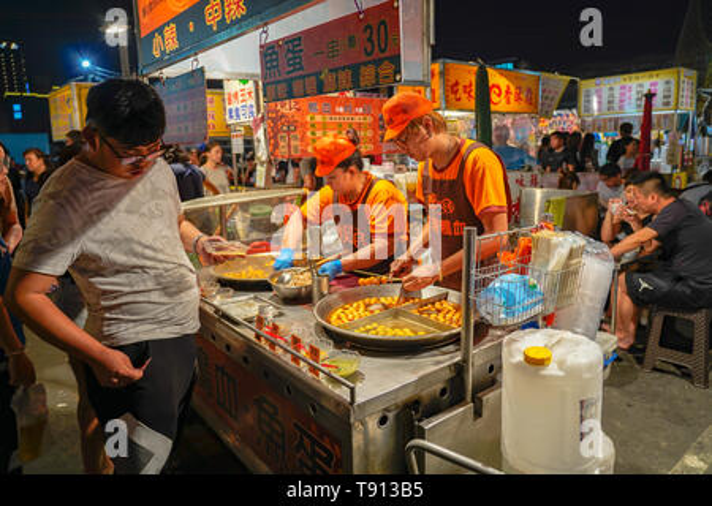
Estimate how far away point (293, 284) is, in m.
2.516
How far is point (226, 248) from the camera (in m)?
2.154
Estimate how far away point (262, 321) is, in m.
2.145
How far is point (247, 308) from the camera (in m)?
2.451
